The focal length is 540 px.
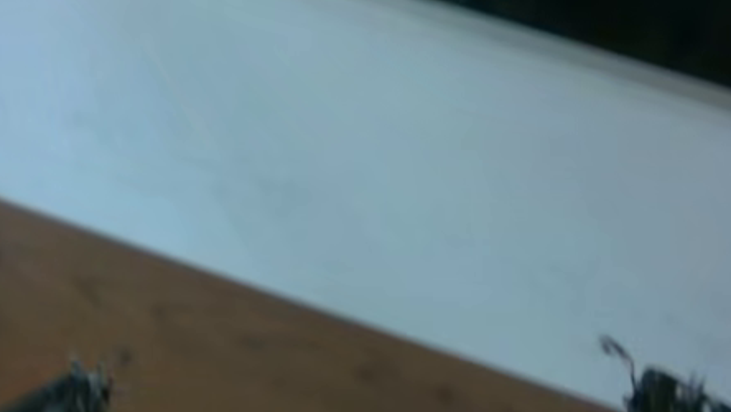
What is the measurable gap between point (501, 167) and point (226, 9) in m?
0.338

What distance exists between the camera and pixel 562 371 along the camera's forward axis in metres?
0.659

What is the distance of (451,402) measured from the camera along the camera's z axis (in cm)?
58.7

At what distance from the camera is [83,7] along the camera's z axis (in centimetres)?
59.3

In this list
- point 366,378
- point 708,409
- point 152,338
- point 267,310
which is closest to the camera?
point 708,409

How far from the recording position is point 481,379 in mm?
641

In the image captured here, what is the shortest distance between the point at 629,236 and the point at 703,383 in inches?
8.56

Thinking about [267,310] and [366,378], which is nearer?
[366,378]

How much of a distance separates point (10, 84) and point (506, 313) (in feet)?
2.164

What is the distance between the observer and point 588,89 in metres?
0.548

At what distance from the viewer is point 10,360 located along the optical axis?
46.6cm

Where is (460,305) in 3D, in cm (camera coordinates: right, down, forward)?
(11.5, 12.1, 64.8)

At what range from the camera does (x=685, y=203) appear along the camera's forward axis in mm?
570

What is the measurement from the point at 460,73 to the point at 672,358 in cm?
42.0

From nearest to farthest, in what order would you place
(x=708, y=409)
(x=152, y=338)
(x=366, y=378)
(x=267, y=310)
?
(x=708, y=409) → (x=152, y=338) → (x=366, y=378) → (x=267, y=310)

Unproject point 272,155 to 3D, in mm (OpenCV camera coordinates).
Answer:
(-107, -57, 618)

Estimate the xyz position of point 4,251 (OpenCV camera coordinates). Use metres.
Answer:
(-0.421, 0.053, 0.604)

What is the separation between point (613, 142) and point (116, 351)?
545 millimetres

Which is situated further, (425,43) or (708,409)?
(425,43)

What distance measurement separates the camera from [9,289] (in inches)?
21.61

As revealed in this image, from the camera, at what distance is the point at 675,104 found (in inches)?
21.37

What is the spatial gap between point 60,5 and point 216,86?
19.8 cm

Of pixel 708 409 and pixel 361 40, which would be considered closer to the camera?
pixel 708 409
